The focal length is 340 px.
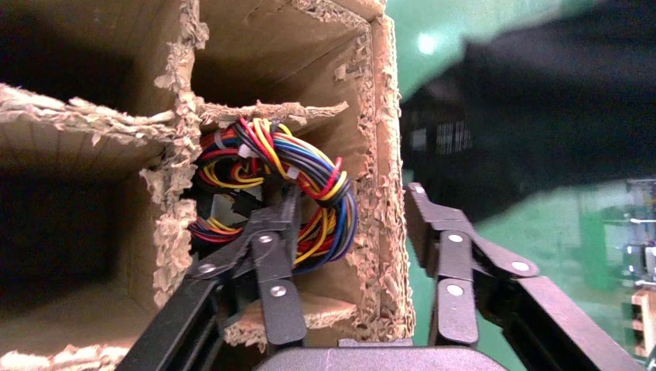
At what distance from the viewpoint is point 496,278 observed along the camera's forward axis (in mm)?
106

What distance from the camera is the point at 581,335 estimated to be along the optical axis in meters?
0.08

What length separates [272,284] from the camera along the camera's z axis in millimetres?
100
